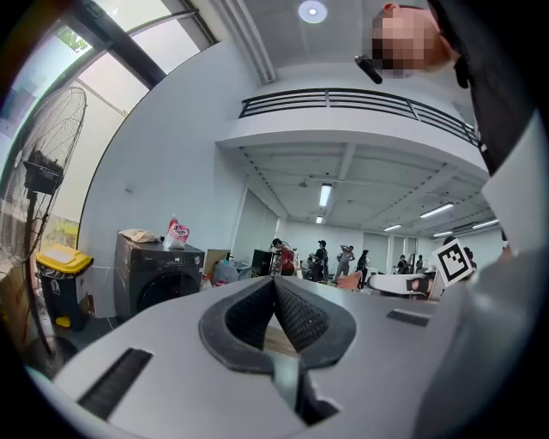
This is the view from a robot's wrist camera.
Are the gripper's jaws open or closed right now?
They look closed at the tips
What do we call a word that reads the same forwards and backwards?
A word that reads the same both ways is called a palindrome.
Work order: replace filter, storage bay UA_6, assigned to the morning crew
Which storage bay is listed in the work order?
UA_6
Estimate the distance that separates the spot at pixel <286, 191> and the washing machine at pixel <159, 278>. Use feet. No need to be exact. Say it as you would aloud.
Twelve feet.
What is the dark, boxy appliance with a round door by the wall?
A washing machine
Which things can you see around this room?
I can see a fan, a bin with a yellow lid, a washing machine, a balcony railing, ceiling lights and several people.
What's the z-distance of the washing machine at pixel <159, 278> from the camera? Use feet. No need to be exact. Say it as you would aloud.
Two feet.
